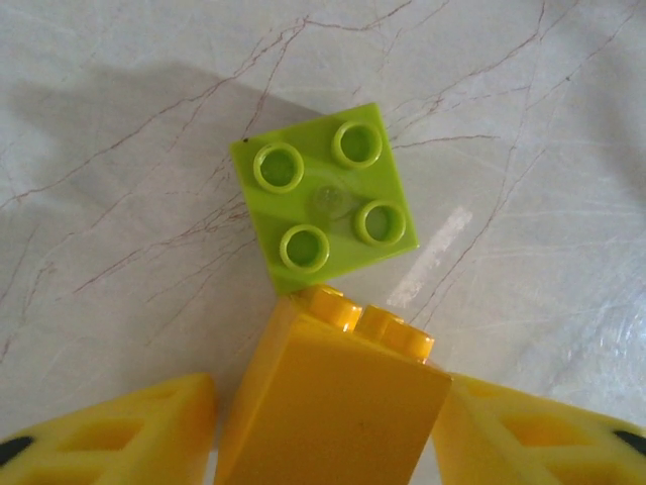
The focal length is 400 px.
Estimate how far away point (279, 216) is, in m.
0.077
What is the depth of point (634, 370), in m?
0.115
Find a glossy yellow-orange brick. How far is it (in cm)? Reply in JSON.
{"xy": [339, 399], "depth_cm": 6.8}
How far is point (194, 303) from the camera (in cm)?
9.4
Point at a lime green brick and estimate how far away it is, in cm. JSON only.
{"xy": [319, 179], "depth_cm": 7.7}
